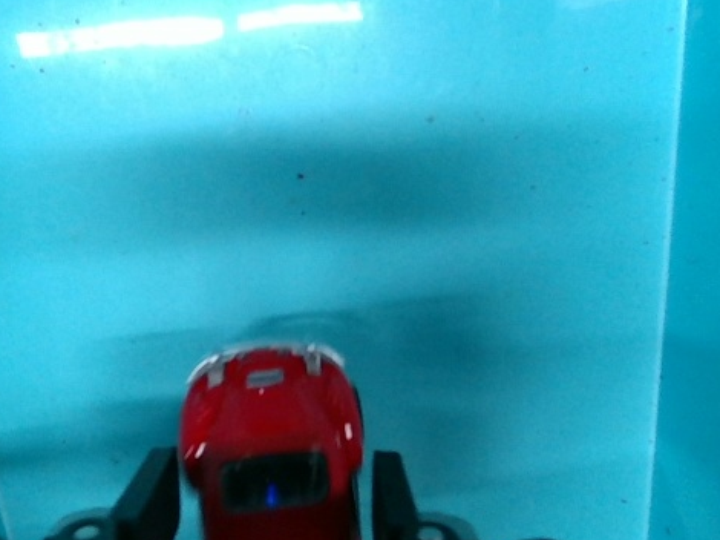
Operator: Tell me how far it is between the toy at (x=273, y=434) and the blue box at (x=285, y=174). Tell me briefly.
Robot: Best guess: 7.0cm.
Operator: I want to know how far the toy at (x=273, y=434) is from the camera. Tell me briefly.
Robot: Somewhere near 14.1cm.
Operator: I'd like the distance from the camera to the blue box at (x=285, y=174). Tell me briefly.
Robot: It's 16.3cm away.
